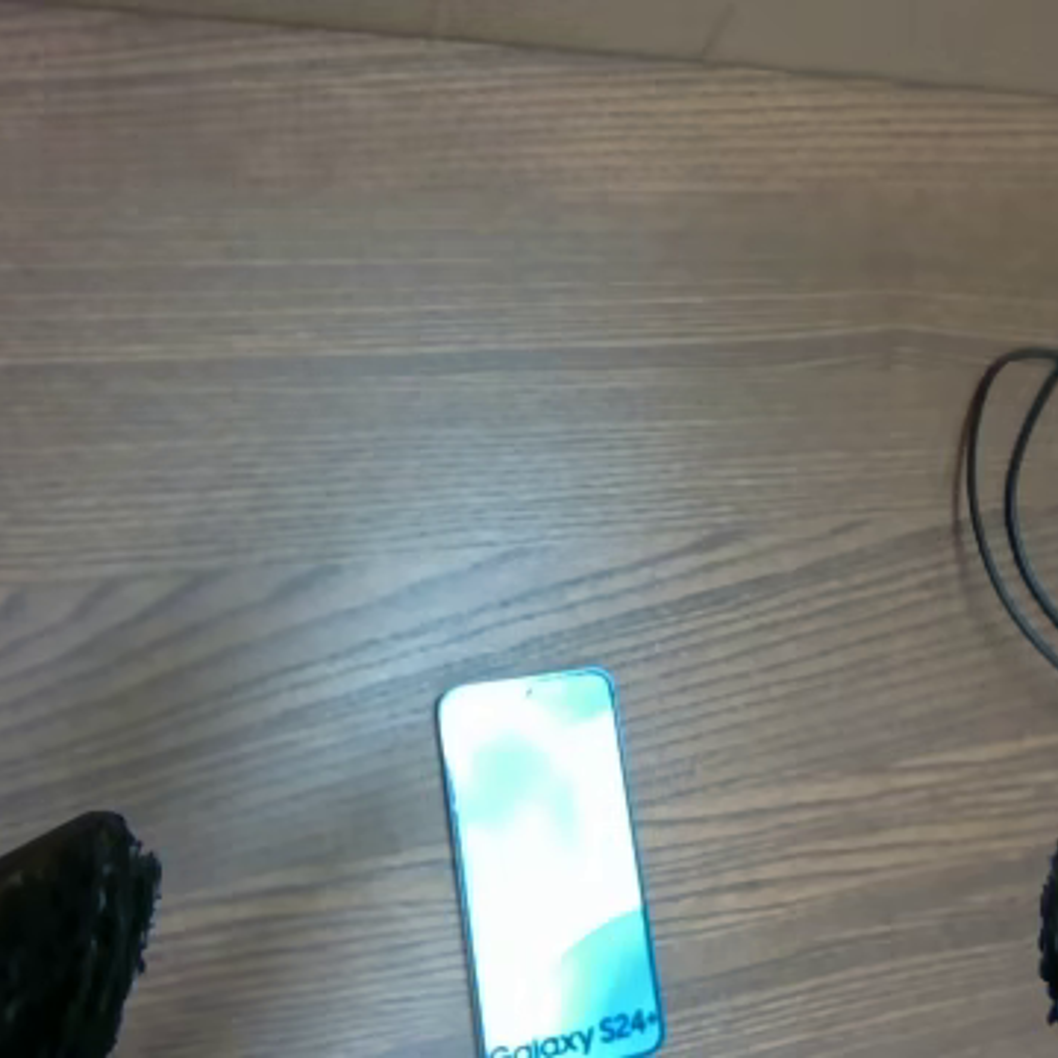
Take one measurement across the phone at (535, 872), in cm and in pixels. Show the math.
Actual size: about 7.3 cm
Endpoints: (461, 882), (636, 859)
Size in pixels = sqrt((636 - 461)^2 + (882 - 859)^2) = 177 px
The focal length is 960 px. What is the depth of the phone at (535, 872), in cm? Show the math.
Depth = focal length * actual size / size in pixels = 960 * 7.3 / 177 = 39.6 cm
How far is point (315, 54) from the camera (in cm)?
44.5
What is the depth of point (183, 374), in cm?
39.6
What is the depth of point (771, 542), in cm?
46.4
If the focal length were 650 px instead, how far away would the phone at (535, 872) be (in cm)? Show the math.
Depth = focal length * actual size / size in pixels = 650 * 7.3 / 177 = 26.8 cm
